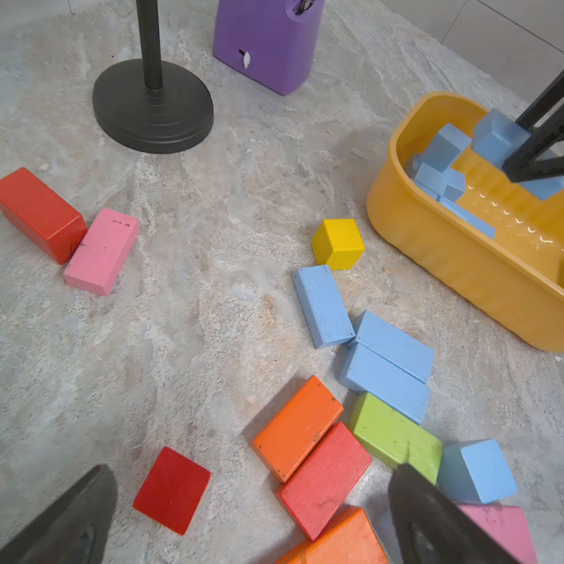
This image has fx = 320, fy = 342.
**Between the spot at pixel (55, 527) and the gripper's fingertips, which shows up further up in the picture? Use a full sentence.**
In the picture, the gripper's fingertips appear further up.

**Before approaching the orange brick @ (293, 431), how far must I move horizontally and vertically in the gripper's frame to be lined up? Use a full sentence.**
It's 23 mm right and 69 mm down in the gripper's frame.

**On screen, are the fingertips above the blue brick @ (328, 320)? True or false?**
False.

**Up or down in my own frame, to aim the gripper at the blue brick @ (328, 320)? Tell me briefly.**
Go down.

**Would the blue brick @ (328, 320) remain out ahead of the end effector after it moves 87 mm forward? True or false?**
true

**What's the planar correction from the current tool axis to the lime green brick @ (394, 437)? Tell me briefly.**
You'd move 89 mm right and 80 mm down.

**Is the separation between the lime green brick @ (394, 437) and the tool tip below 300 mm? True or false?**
true

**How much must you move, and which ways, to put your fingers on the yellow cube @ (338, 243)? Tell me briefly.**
Travel 63 mm right, 10 mm up and 170 mm forward.

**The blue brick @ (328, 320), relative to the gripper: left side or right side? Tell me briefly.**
Hmm, right.

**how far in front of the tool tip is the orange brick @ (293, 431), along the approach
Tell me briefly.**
73 mm.

